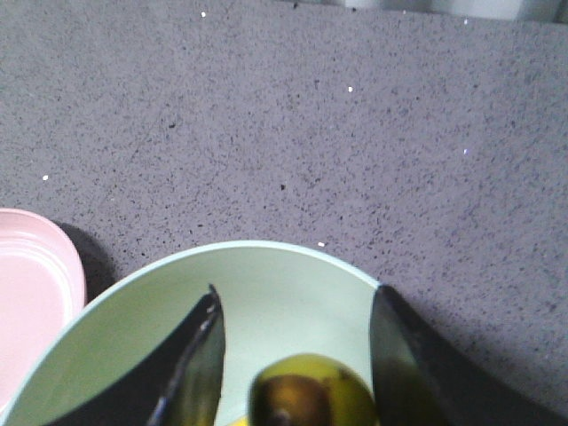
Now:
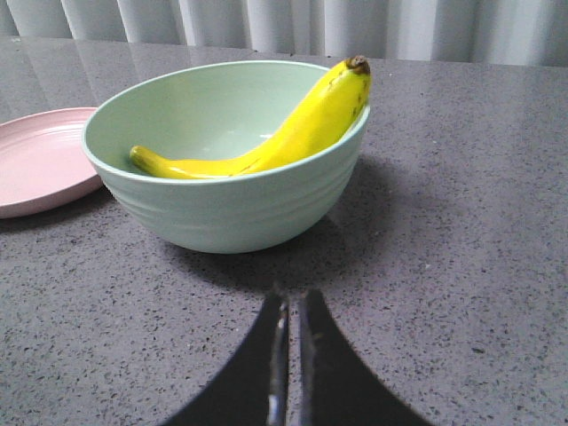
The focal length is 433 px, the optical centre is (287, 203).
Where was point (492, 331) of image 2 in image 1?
out of view
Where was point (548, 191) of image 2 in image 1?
out of view
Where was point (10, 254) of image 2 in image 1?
out of view
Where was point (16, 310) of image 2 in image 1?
out of view
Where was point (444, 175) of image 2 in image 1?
out of view
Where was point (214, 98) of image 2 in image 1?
[192, 291]
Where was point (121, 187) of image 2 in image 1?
out of view
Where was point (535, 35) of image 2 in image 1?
out of view
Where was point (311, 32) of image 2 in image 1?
out of view
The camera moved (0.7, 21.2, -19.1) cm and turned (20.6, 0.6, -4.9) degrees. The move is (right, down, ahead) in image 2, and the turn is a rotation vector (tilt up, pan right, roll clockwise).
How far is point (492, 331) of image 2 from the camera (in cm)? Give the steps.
In image 1: out of view, so can't triangulate
Depth ~ 24.9 cm
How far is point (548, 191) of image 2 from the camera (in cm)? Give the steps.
In image 1: out of view, so can't triangulate
Depth ~ 35.5 cm
